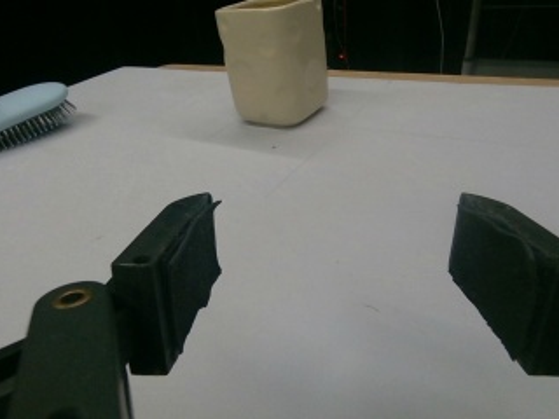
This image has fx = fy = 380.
Where in the image can you see the hairbrush?
x=7, y=109
is there a cream cup here
Answer yes or no.
Yes.
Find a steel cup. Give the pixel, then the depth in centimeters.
I don't see a steel cup.
